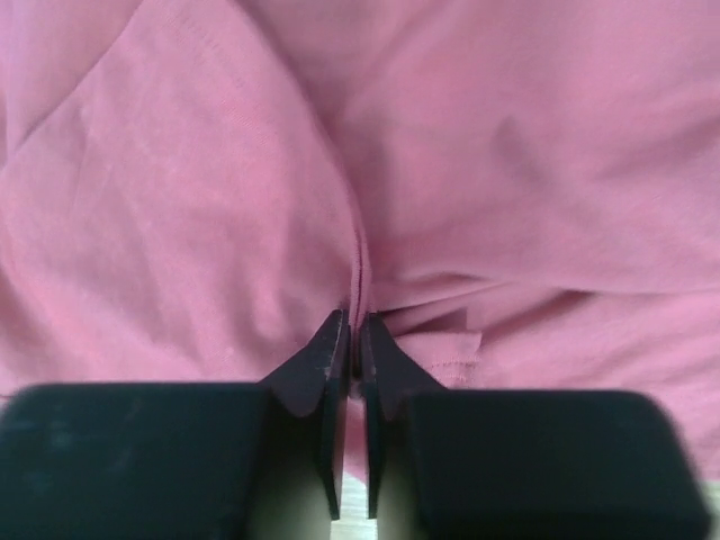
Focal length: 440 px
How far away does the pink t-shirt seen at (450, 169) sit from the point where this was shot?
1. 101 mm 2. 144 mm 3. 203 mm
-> 2. 144 mm
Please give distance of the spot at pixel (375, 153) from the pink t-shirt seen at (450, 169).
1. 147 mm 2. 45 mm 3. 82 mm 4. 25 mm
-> 4. 25 mm
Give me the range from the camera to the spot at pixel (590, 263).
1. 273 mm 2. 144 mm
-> 2. 144 mm
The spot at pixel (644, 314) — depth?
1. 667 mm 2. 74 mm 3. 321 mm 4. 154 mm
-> 4. 154 mm
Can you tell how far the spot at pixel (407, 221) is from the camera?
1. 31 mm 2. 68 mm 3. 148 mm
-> 3. 148 mm
